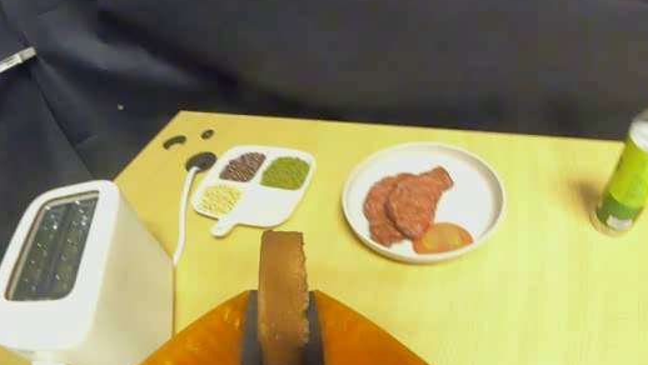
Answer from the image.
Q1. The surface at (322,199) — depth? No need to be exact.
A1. 56 cm

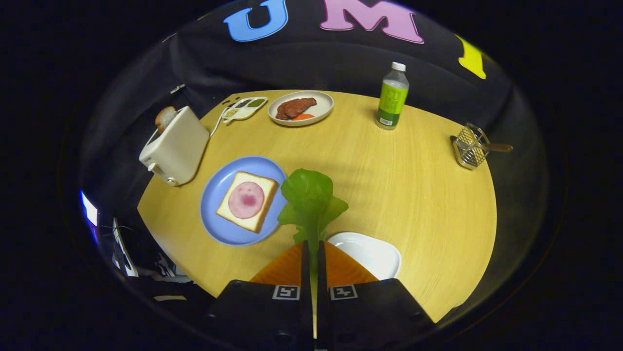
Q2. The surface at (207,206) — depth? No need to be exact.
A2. 29 cm

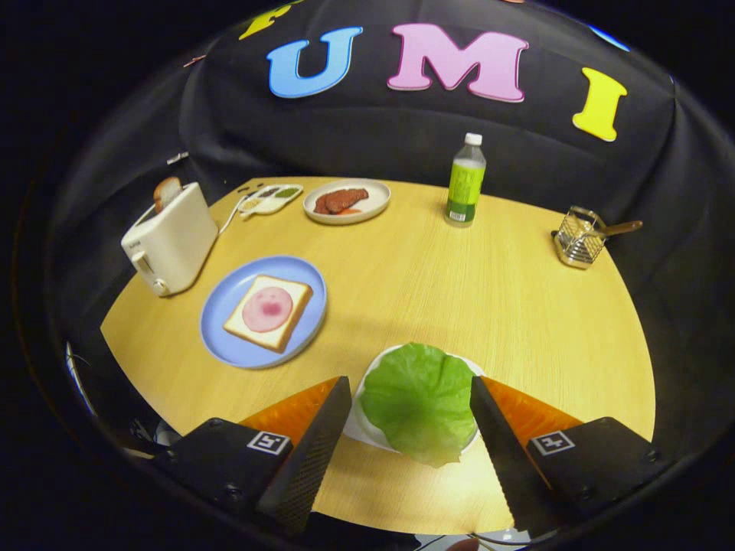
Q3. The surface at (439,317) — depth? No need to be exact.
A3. 32 cm

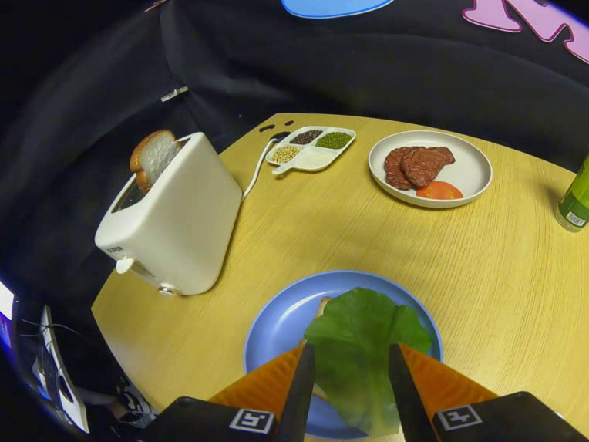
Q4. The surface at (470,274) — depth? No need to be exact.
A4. 24 cm

